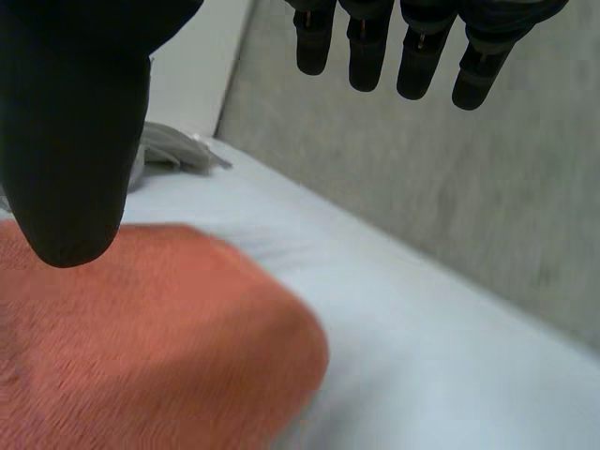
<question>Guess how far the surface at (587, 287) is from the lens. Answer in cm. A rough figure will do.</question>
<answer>53</answer>
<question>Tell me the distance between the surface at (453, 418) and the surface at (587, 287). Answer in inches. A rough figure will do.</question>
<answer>15</answer>
